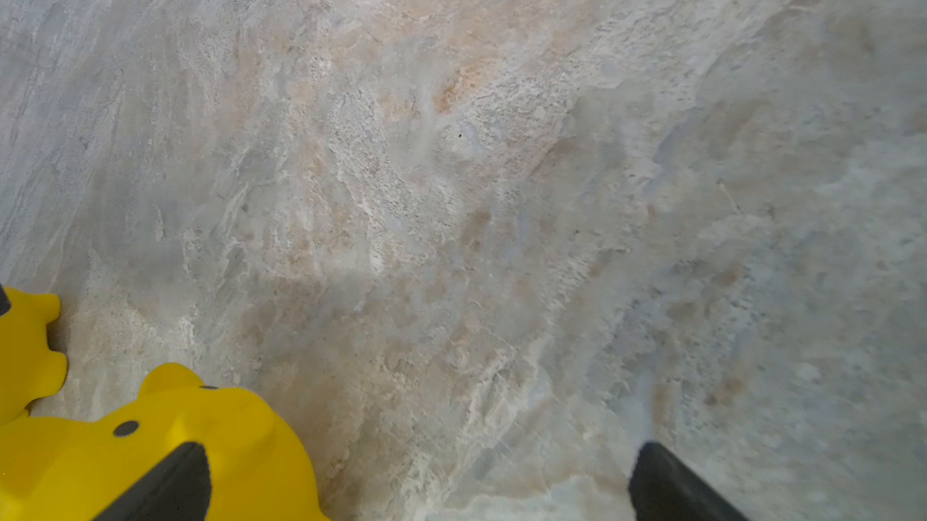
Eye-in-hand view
Is the piggy bank at pixel column 57, row 466 still farther away than 16 mm along the line the tool tip is pointing? (yes/no) Yes.
How far laterally do the gripper fingers have to travel to be aligned with the piggy bank at pixel column 57, row 466 in millimetres? Count right as positive. -117
